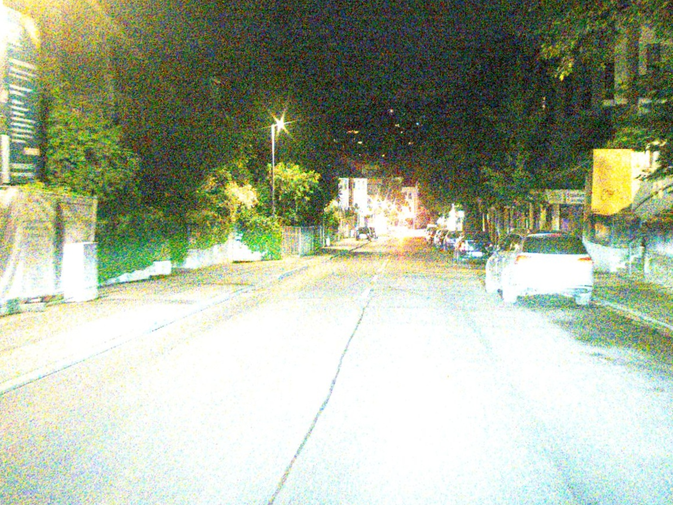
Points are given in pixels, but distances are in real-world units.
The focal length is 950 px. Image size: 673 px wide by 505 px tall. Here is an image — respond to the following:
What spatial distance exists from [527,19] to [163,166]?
15.5m

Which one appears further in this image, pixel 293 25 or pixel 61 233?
pixel 293 25

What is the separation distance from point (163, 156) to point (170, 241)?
6714 mm

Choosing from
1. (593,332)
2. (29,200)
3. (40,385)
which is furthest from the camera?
(29,200)

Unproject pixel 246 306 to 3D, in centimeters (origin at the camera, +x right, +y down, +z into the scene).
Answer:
(-177, 102, 1902)

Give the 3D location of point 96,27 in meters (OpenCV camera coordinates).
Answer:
(-9.45, -8.48, 38.29)

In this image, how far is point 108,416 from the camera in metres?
8.03

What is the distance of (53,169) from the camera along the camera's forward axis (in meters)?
20.4

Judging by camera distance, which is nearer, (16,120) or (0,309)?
(0,309)

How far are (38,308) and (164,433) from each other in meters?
9.75

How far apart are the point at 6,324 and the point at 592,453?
1046cm

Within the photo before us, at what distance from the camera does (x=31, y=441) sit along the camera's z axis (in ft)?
23.9

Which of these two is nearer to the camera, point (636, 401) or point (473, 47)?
point (636, 401)

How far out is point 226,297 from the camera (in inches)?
814

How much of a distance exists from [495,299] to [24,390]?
1210 centimetres

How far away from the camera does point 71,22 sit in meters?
37.3

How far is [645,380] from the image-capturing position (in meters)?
9.44

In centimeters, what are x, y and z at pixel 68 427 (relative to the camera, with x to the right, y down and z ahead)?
(-209, 131, 773)

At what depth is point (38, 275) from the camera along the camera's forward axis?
17.1m

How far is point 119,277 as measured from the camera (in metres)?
24.7

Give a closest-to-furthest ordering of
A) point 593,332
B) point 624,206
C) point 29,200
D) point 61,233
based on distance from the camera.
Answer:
1. point 593,332
2. point 29,200
3. point 61,233
4. point 624,206

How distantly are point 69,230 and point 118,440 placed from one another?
12217mm

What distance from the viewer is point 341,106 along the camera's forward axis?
164 feet
